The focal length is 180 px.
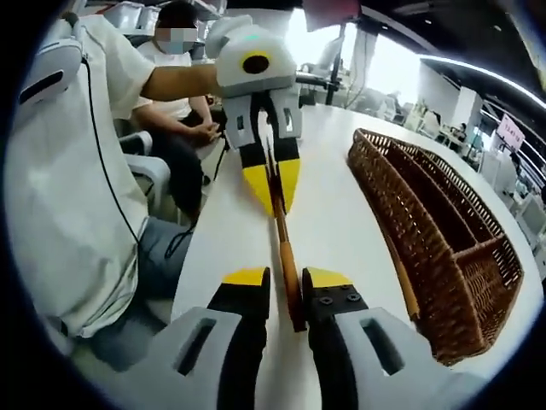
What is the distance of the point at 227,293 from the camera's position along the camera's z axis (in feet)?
0.242

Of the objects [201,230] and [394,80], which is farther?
[394,80]

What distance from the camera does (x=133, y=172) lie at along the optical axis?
0.391 meters

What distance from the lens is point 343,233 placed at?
6.46 inches

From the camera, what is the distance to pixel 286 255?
12.4cm

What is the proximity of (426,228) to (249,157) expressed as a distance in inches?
6.76

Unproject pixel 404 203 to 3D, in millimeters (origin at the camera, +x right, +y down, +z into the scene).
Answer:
(121, 13, 149)

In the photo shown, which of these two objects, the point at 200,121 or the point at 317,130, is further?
the point at 200,121

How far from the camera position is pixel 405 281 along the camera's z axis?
0.382ft

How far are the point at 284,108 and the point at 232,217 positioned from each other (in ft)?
0.377

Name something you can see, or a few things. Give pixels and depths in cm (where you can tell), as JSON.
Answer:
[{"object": "tray", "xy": [444, 248]}, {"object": "wooden-handled utensil", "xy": [401, 273], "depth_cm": 12.4}, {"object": "handle", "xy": [286, 256], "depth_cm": 12.3}, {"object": "white shirt", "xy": [77, 188]}]

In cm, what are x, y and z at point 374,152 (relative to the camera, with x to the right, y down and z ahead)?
(12.1, -5.0, 21.2)

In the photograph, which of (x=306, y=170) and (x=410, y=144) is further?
(x=410, y=144)

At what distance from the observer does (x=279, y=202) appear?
0.167m

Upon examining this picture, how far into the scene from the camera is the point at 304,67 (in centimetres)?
202.3

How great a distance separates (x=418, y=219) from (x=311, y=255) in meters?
0.103

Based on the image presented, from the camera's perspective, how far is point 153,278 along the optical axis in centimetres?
25.6

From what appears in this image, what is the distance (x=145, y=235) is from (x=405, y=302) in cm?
44.4
